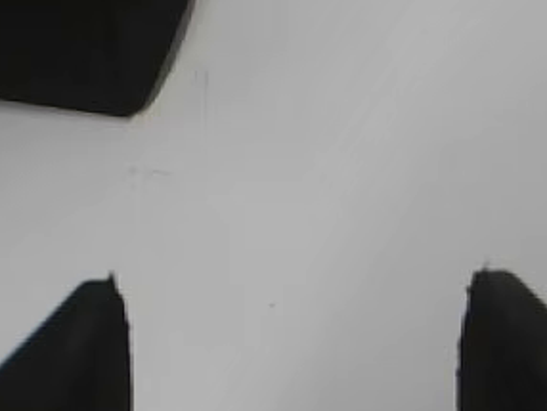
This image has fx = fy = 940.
how far apart point x=153, y=331 and point x=383, y=197
I need it in m.
Approx. 0.119 meters

Is distance camera to point x=153, y=331 smaller than 0.8 meters? Answer yes or no.
Yes

Tell me the distance between point x=50, y=35 and point x=299, y=155. I need it in m.
Approx. 0.123 meters

does point x=345, y=375 exceed 0.2 meters in distance from the camera
Answer yes or no.
Yes

So how far away from us is point x=383, y=197 in this picture (m)?
Approx. 0.429 meters

